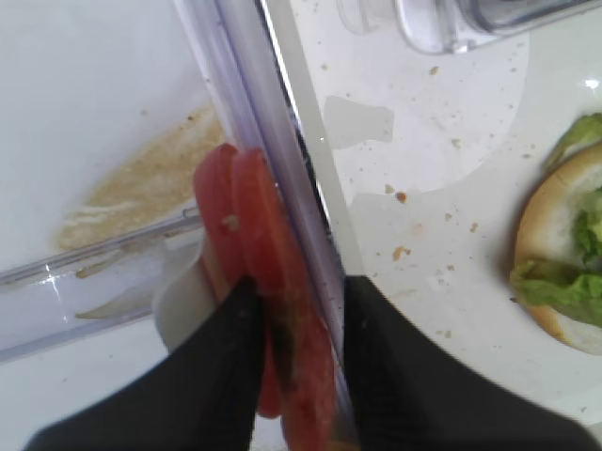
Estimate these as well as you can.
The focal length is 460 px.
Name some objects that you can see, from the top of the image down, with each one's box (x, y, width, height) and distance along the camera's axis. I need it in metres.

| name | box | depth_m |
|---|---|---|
| clear plastic container | [396, 0, 206, 54] | 0.107 |
| clear plastic container | [0, 0, 342, 361] | 0.150 |
| white plastic tray | [293, 0, 309, 426] | 0.166 |
| sandwich with lettuce | [510, 114, 92, 241] | 0.159 |
| red tomato slice | [194, 144, 86, 274] | 0.121 |
| red tomato slice | [233, 149, 102, 302] | 0.118 |

